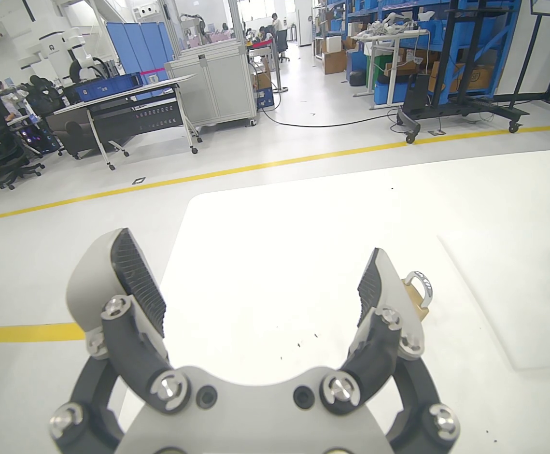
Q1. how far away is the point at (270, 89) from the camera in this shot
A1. ~362.0 cm

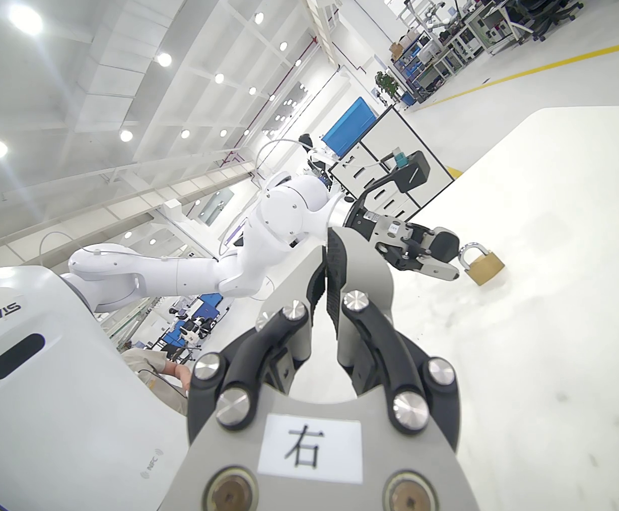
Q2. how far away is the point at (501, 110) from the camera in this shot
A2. ~248.5 cm

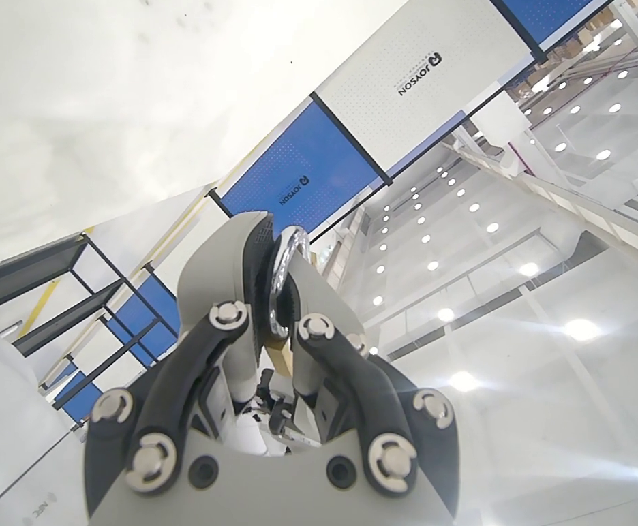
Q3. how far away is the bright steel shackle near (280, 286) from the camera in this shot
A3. ~11.4 cm

